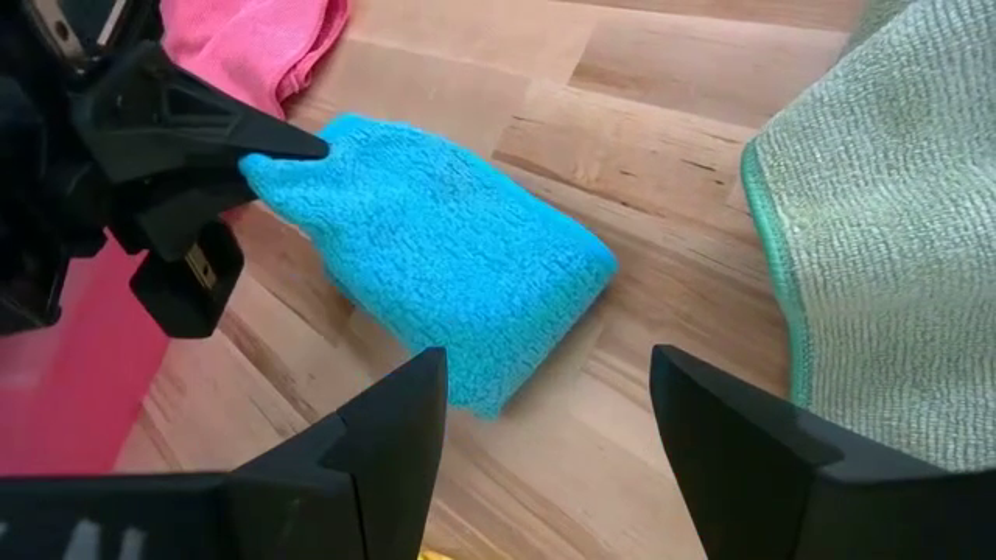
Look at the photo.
Measured from the fingertips, the folded teal towel near column 445, row 257 is 3.7 inches away.
